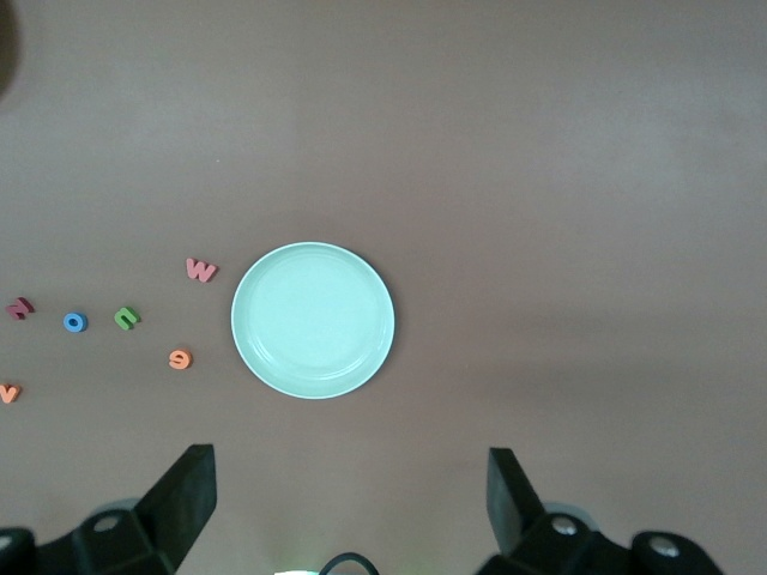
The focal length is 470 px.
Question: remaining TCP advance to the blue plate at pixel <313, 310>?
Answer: 42.2 cm

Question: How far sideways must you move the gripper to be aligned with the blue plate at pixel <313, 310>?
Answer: left: 7.7 cm

